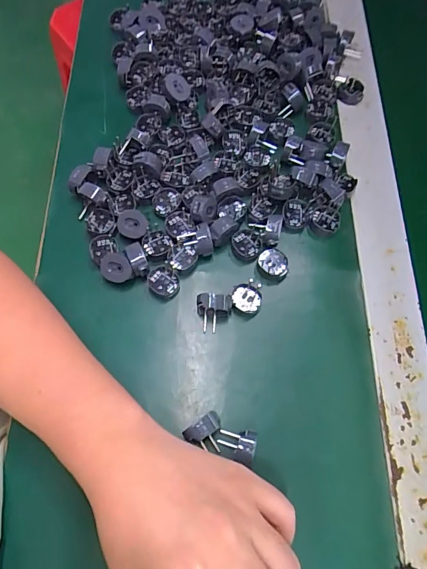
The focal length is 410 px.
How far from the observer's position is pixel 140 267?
13.83 inches

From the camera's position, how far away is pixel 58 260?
0.375m

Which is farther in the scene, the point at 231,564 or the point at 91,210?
the point at 91,210

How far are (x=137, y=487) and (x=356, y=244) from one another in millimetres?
278

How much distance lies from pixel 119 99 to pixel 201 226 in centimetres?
19.1

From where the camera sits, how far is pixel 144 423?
0.883 ft

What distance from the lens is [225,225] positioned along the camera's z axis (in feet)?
1.191

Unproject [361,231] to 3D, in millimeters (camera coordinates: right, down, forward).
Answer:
(140, -50, 385)

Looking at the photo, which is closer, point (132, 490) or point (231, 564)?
point (231, 564)

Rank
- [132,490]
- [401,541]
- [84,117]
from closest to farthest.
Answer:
[132,490] → [401,541] → [84,117]

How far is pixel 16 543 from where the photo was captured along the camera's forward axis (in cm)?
29.5

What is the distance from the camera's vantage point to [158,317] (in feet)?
1.174

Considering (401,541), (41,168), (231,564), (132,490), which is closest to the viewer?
(231,564)

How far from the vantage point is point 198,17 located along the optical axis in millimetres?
474

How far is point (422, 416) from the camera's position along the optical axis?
0.329 metres

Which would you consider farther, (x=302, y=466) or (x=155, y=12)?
(x=155, y=12)

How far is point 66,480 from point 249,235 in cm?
25.0

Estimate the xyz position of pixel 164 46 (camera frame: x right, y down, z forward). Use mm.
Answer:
(-55, -266, 453)

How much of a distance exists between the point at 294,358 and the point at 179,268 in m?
0.127

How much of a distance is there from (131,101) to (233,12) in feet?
0.541

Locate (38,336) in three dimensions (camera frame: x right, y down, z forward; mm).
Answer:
(-123, 37, 286)

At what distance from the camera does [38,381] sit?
265 millimetres

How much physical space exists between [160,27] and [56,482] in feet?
1.496
